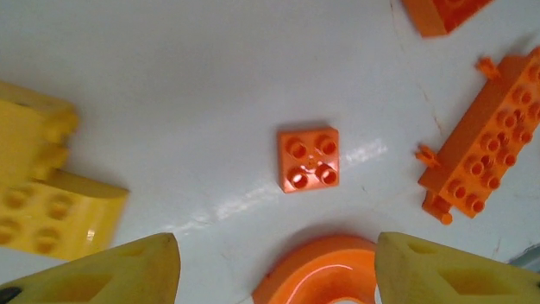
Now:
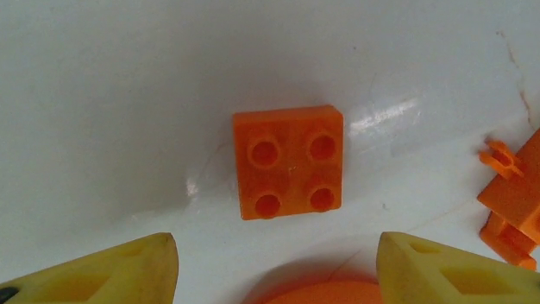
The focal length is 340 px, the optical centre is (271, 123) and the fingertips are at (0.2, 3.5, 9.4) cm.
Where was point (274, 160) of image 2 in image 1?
[303, 154]
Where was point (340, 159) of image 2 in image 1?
[338, 155]
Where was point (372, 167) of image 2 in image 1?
[355, 162]
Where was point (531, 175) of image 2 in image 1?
[444, 165]
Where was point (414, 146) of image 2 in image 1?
[378, 150]
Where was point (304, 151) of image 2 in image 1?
[320, 150]
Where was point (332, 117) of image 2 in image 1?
[333, 132]
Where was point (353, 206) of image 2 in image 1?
[345, 187]
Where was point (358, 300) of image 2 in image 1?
[351, 244]
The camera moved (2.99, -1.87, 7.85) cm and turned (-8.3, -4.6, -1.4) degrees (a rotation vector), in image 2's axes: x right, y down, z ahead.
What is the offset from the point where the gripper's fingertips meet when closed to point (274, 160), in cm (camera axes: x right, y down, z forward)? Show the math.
Match in image 1: (303, 154)
Lens distortion: small
With the camera's turn undone = (303, 154) rotated by (8.3, 4.6, 1.4) degrees = (331, 106)
Disparity in x = 331 − 274 = 57 px
Pixels from centre = 331 − 271 = 60 px
Depth = (focal length × move right − pixels from centre × move ahead) ÷ disparity = (340 × 2.99 − 60 × 7.85) ÷ 57 = (1016.6 − 471) ÷ 57 = 545.6 ÷ 57 = 9.6 cm
Right of the camera = (x − centre x) × depth ÷ focal length = (274 − 271) × 9.6 ÷ 340 = 0.1 cm
Down from the camera = (y − centre y) × depth ÷ focal length = (160 − 123) × 9.6 ÷ 340 = 1.0 cm
From the fingertips = (right, down, depth) − fingertips = (0.1, 1.0, 9.6) − (0.2, 3.5, 9.4) = (-0.1, -2.5, 0.2) cm
Between the fingers? no
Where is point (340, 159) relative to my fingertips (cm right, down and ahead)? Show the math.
Match in image 1: (338, 155)
Lens distortion: small
With the camera's turn undone = (338, 155) rotated by (8.3, 4.6, 1.4) degrees = (366, 108)
Disparity in y = 108 − 159 = -51 px
Pixels from centre = 108 − 123 = -15 px
Depth = (focal length × move down − pixels from centre × move ahead) ÷ disparity = (340 × (-1.87) − (-15) × 7.85) ÷ (-51) = (-635.8 − (-117.75)) ÷ (-51) = -518.05 ÷ (-51) = 10.2 cm
Right of the camera = (x − centre x) × depth ÷ focal length = (340 − 271) × 10.2 ÷ 340 = 2.1 cm
Down from the camera = (y − centre y) × depth ÷ focal length = (159 − 123) × 10.2 ÷ 340 = 1.1 cm
From the fingertips = (right, down, depth) − fingertips = (2.1, 1.1, 10.2) − (0.2, 3.5, 9.4) = (1.9, -2.4, 0.8) cm
Between the fingers? no
